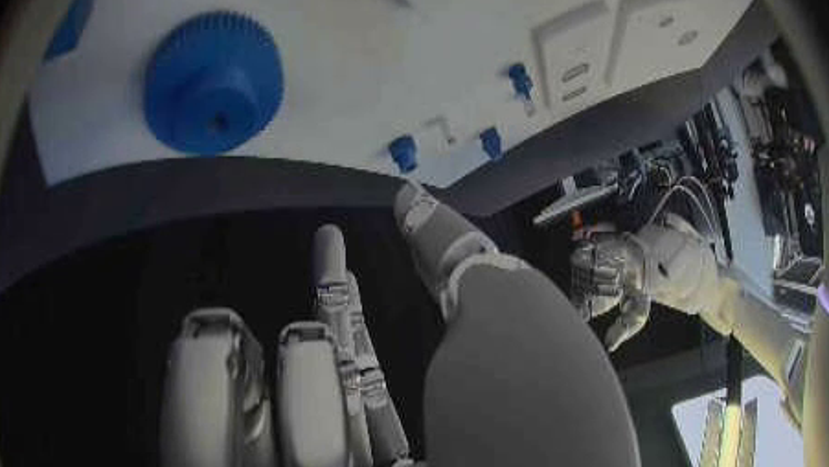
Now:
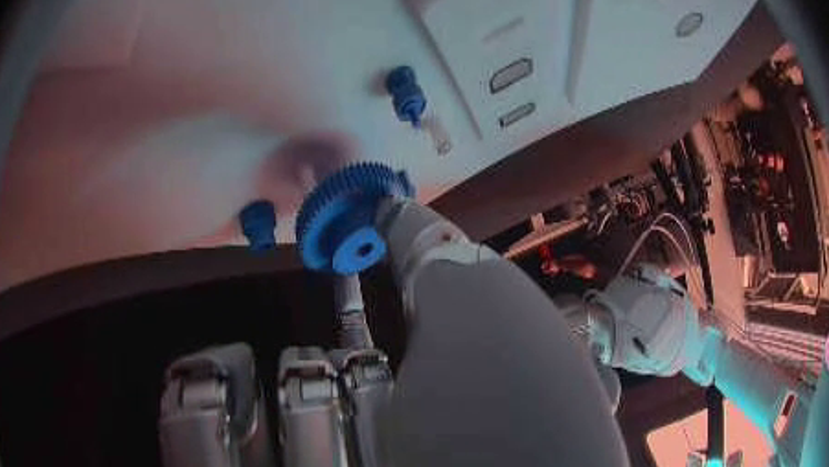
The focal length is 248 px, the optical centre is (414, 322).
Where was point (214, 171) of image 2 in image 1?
[399, 106]
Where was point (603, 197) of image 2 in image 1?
[634, 163]
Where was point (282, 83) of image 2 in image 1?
[464, 62]
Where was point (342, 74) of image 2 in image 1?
[493, 64]
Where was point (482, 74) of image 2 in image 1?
[560, 72]
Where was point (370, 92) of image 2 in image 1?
[501, 76]
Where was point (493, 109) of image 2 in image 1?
[561, 91]
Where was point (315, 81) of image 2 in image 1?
[479, 65]
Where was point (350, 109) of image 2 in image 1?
[487, 83]
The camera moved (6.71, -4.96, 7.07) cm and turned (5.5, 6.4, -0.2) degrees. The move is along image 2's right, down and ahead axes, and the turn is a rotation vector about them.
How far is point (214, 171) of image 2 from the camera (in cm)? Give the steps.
Match in image 1: (399, 106)
Lens distortion: too large to triangulate
Depth by eye ≈ 8.5 cm
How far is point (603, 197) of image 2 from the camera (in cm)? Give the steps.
Match in image 1: (634, 163)
Lens distortion: too large to triangulate
Depth by eye ≈ 95.9 cm
